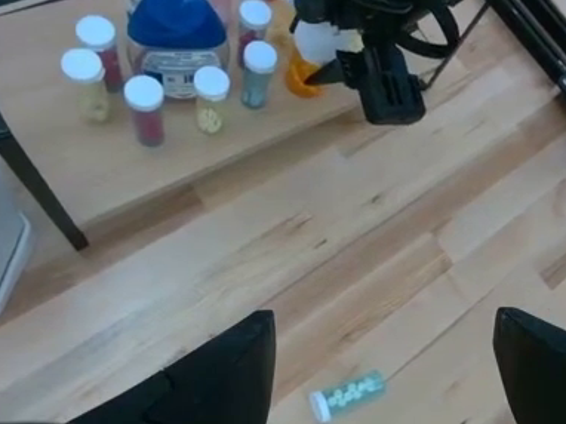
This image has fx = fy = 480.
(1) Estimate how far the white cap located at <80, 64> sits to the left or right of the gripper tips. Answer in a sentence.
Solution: That's 19.6 centimetres to the left.
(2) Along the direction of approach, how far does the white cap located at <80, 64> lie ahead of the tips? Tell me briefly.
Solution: About 26.4 centimetres, forward only.
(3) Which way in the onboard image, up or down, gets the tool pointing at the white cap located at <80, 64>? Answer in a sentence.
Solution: Shift up, then it points at the white cap located at <80, 64>.
